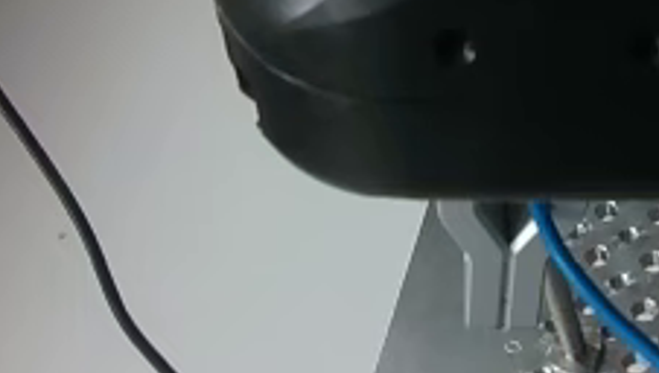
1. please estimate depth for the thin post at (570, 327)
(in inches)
10.7 in.
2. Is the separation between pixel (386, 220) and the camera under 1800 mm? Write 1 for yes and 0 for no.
1
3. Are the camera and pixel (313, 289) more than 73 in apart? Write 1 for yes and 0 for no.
0
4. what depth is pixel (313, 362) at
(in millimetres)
1081 mm.
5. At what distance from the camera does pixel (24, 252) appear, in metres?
1.421 m.
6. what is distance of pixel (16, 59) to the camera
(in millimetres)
1711 mm.
